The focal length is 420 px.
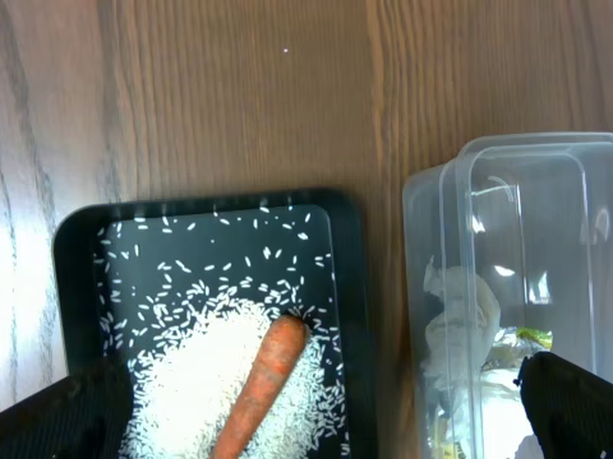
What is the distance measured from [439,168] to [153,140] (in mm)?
197

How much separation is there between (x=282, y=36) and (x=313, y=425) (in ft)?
0.97

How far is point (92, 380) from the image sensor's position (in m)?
0.09

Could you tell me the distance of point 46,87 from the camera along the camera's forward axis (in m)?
0.27

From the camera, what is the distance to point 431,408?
33.1 cm

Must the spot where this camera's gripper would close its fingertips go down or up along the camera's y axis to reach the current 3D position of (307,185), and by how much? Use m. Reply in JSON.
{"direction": "up", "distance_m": 0.067}

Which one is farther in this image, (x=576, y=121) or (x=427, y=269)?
(x=576, y=121)

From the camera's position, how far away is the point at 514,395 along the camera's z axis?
308 millimetres

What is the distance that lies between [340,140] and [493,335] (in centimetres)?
19.1

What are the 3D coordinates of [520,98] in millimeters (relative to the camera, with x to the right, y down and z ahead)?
(189, -116, 357)

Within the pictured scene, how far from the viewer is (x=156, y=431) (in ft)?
0.95

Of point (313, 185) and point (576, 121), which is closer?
point (313, 185)

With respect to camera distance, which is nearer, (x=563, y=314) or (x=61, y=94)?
(x=61, y=94)

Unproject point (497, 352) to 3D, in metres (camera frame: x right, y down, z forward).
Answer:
(0.151, 0.097, 0.320)

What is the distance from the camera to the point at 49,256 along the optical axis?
0.28 m

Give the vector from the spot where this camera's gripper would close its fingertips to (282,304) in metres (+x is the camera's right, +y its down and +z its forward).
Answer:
(-0.020, 0.022, 0.215)

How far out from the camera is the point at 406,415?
33.9 centimetres

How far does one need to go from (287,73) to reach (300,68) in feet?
0.04

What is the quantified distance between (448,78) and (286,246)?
19.5 cm

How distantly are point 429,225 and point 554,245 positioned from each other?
118 mm

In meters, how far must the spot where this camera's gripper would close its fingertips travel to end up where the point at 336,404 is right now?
0.25

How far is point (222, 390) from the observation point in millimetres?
300

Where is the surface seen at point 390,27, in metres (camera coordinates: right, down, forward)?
(0.067, -0.162, 0.328)

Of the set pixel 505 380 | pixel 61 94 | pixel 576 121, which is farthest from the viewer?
pixel 576 121

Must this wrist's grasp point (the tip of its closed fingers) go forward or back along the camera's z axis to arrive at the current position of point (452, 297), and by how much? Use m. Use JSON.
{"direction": "forward", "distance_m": 0.178}

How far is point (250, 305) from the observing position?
11.99 inches

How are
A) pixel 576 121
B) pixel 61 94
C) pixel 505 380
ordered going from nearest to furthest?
pixel 61 94, pixel 505 380, pixel 576 121
